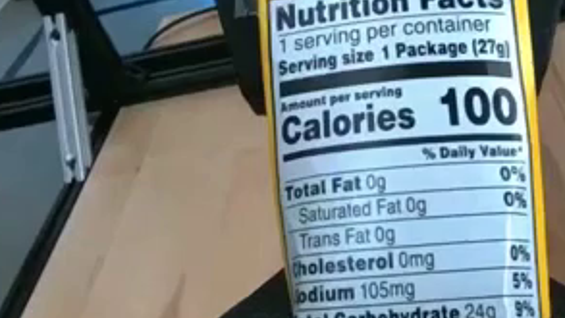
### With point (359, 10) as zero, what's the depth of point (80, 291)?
Around 38.5 cm, I think.

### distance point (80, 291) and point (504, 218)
About 43.7 cm.

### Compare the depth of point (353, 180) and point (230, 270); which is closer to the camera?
It looks like point (353, 180) is nearer.

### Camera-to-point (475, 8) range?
Looks like 8.2 cm.

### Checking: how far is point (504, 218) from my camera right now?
Depth: 7.8 cm.

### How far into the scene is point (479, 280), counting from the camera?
7.7 cm or so.

